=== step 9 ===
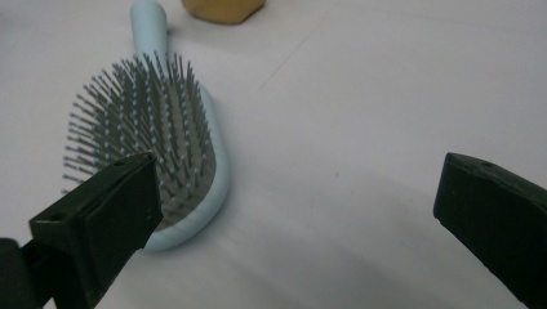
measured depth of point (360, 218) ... 13.1 centimeters
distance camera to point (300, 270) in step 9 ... 11.9 centimeters
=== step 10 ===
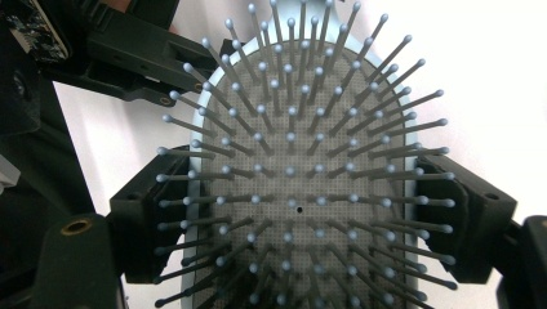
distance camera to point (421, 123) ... 14.9 centimeters
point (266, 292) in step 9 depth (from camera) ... 11.5 centimeters
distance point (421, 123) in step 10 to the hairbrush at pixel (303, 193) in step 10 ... 10.5 centimeters
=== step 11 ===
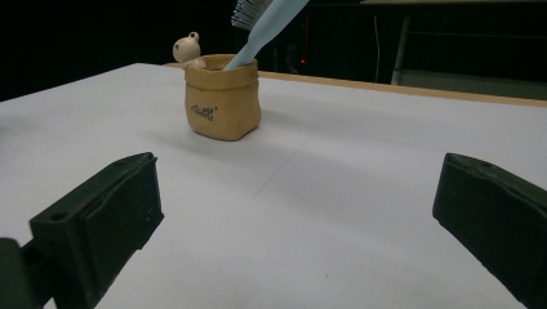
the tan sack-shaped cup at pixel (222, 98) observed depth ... 27.3 centimeters
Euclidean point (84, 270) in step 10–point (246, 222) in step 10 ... 3.8 centimeters
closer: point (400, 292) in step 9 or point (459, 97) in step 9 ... point (400, 292) in step 9
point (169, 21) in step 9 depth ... 27.2 centimeters
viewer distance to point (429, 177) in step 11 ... 23.3 centimeters
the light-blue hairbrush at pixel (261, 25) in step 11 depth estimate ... 22.2 centimeters
